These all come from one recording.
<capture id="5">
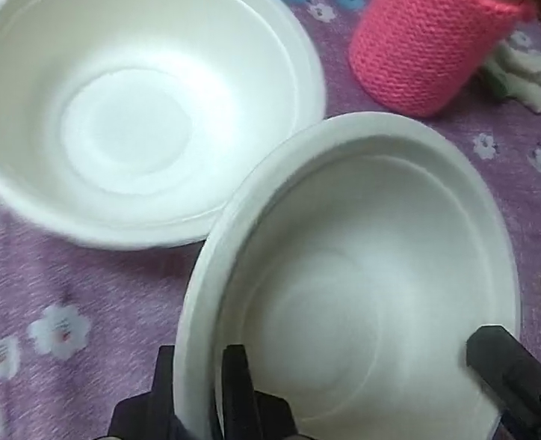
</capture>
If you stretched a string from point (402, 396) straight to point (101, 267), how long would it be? 12.9cm or so.
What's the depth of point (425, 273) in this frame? 15.0cm or so.
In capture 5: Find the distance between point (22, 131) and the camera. Roughly 17.5cm from the viewpoint.
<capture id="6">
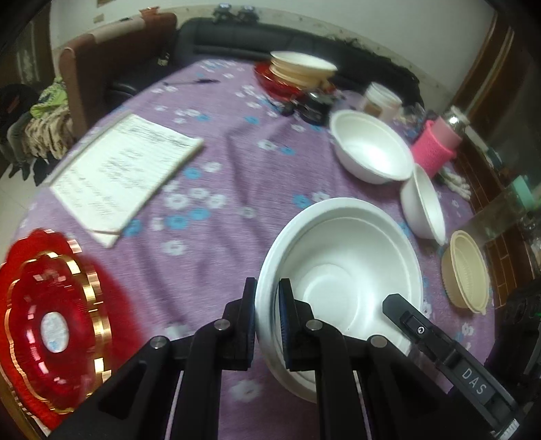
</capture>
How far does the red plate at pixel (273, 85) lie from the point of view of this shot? Somewhere near 37.5cm.
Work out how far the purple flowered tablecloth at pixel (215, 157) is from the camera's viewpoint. Roughly 26.5cm from the viewpoint.
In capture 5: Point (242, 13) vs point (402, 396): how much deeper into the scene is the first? That's about 4.8cm.
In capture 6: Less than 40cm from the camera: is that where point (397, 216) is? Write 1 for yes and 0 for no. 1
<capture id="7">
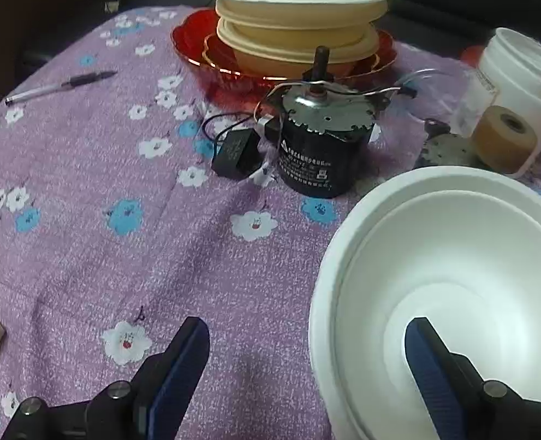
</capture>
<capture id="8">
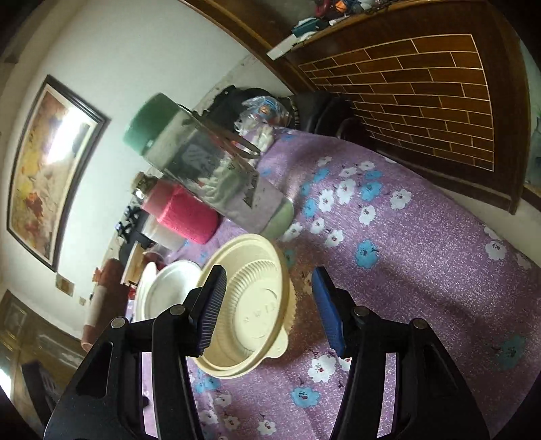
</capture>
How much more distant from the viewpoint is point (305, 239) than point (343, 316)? 15.7cm more distance.
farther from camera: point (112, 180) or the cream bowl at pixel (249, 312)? Point (112, 180) is more distant.
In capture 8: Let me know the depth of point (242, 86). Looks like 143.1cm.
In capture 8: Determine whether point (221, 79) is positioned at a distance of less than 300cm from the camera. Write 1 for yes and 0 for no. 1
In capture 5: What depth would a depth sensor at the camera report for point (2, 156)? 15.1cm, roughly.
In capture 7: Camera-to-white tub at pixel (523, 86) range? Looks like 16.7cm.
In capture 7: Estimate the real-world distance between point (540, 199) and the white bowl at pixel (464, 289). About 6.4cm.
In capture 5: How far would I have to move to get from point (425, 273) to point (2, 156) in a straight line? Somewhere around 15.8cm.
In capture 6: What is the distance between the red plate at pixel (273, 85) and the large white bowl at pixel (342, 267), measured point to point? It comes to 39.0cm.
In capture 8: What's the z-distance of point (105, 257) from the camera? Roughly 163.3cm.
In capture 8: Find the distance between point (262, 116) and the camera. Roughly 102.0cm from the viewpoint.
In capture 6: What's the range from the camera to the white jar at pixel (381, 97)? 34.5cm, roughly.
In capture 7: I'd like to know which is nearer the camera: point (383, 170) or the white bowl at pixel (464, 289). The white bowl at pixel (464, 289) is nearer.
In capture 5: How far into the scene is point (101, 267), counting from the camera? 18.1cm, roughly.
